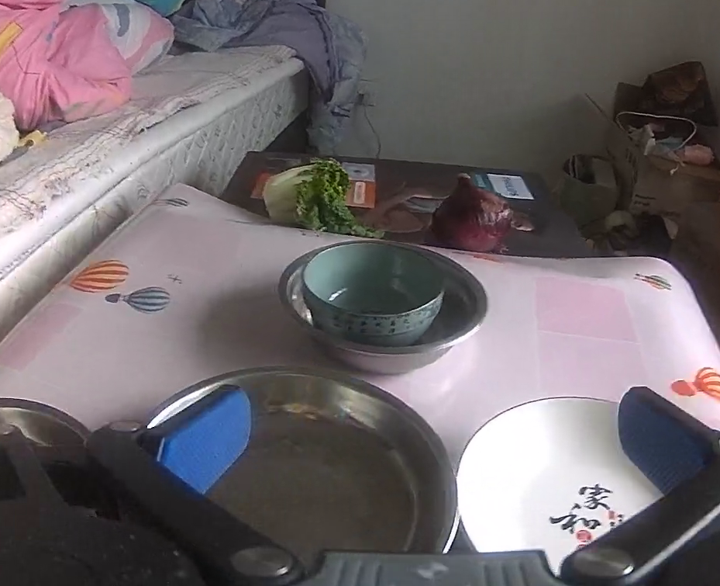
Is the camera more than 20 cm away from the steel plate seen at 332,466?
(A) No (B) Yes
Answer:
(B) Yes
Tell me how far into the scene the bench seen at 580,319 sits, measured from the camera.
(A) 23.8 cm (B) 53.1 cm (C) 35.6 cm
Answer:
(B) 53.1 cm
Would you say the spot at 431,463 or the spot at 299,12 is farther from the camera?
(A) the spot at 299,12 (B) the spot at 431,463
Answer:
(A) the spot at 299,12
